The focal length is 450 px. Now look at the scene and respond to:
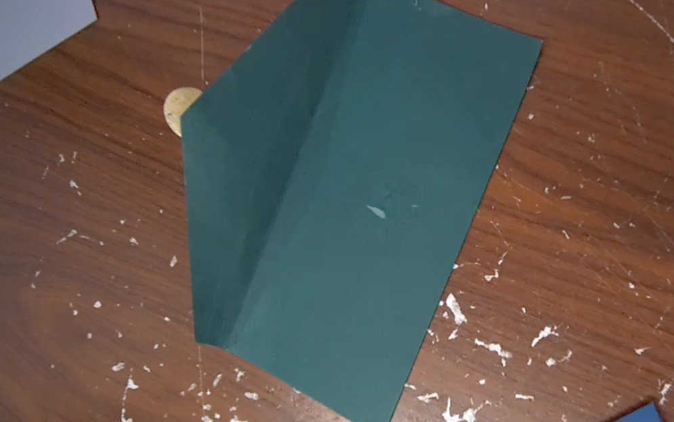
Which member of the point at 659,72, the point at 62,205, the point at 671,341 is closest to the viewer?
the point at 671,341

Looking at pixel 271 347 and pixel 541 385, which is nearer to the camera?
pixel 541 385

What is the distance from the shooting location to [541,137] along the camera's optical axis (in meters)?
0.243

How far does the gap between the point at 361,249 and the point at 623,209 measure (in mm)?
150

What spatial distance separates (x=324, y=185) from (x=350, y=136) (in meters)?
0.032

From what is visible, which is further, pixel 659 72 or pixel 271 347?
pixel 271 347

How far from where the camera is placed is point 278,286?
292mm

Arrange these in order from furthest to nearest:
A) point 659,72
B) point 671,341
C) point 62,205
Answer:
point 62,205 > point 659,72 > point 671,341

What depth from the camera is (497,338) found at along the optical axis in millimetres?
234

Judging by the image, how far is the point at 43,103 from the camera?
406 millimetres

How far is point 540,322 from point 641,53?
0.493ft

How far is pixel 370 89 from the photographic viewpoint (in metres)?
0.289

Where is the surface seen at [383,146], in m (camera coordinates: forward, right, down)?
(0.279, 0.030, -0.035)

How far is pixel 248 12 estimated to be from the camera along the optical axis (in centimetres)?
34.5

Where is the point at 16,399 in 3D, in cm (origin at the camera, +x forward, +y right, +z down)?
(36.9, -20.8, 12.2)

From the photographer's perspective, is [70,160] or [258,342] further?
[70,160]

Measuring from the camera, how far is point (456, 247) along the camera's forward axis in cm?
25.1

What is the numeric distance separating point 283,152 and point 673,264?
9.01 inches

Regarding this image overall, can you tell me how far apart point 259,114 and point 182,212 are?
0.093 metres

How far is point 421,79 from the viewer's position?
27.6 centimetres

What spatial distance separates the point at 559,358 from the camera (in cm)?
21.7

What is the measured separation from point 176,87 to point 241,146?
0.335ft

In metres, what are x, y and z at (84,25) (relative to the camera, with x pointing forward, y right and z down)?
(0.403, -0.169, -0.119)
